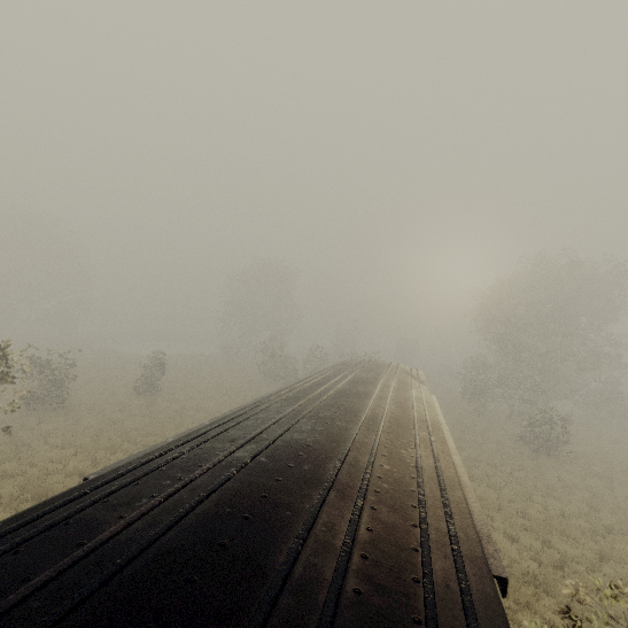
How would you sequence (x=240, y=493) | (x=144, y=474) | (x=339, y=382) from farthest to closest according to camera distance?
1. (x=339, y=382)
2. (x=144, y=474)
3. (x=240, y=493)

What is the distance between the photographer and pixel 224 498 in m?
2.78

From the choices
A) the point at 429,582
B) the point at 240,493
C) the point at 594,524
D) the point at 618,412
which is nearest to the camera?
the point at 429,582

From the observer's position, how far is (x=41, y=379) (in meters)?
20.8

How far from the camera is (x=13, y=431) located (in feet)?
59.4

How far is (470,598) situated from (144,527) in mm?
2117

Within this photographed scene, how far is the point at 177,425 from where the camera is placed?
21.0 meters

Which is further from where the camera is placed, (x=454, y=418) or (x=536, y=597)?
(x=454, y=418)

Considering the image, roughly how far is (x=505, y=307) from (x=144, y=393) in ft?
93.1

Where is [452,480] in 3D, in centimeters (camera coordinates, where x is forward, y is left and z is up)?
(407, -160, -192)

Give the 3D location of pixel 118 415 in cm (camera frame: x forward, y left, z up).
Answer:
(2094, 1111, -583)

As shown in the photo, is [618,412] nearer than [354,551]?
No

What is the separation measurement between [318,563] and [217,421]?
142 inches

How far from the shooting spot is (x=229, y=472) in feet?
10.5

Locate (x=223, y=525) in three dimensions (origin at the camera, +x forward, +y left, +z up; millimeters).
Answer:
(2408, 607, -1425)

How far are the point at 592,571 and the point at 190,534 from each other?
49.3 feet

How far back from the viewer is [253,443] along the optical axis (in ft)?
13.6

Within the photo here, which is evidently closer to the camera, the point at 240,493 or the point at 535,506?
the point at 240,493

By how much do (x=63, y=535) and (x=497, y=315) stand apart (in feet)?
107

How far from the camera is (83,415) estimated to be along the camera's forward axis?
2032 centimetres
